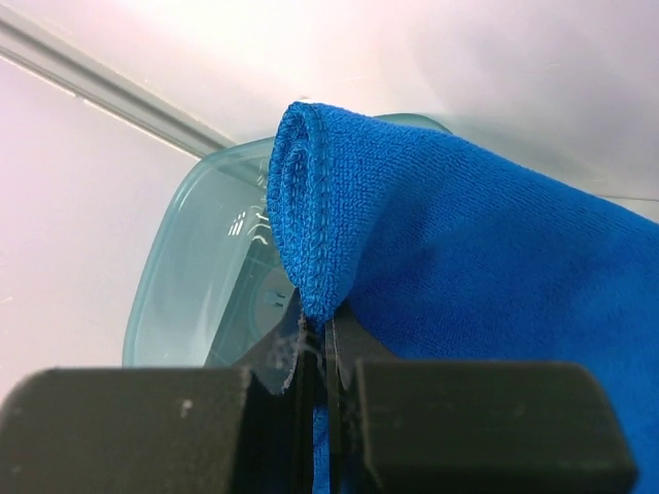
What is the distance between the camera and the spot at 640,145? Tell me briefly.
The spot at 640,145 sits about 17.9 centimeters away.
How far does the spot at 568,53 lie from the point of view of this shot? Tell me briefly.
Close to 14.3 centimeters.
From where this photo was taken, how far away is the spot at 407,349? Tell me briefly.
Depth: 13.5 centimeters.
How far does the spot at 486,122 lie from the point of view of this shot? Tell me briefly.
Looks like 21.2 centimeters.
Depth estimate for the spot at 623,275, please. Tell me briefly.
The spot at 623,275 sits about 14.2 centimeters away.
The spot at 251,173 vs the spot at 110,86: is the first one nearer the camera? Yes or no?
no
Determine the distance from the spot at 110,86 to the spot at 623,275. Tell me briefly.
My estimate is 41.2 centimeters.
